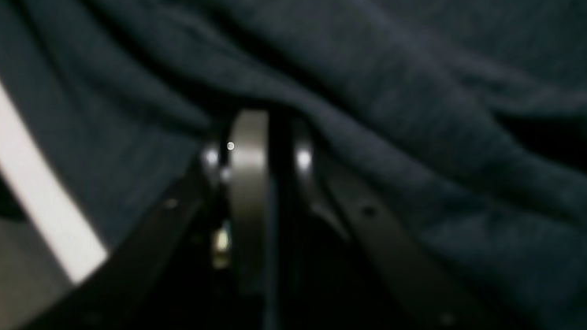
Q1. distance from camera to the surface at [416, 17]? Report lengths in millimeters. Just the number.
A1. 124

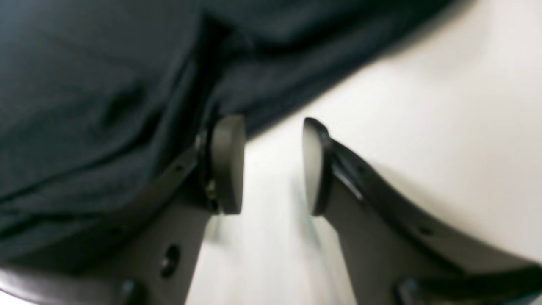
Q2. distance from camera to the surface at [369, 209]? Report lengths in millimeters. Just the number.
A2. 64

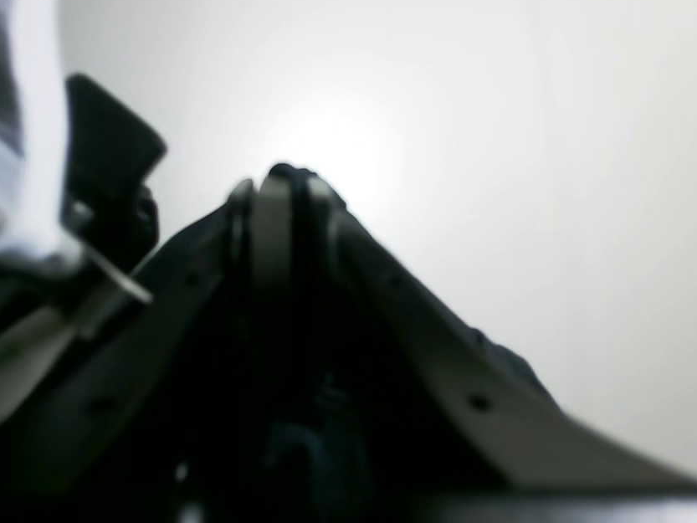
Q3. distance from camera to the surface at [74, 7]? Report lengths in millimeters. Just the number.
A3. 195

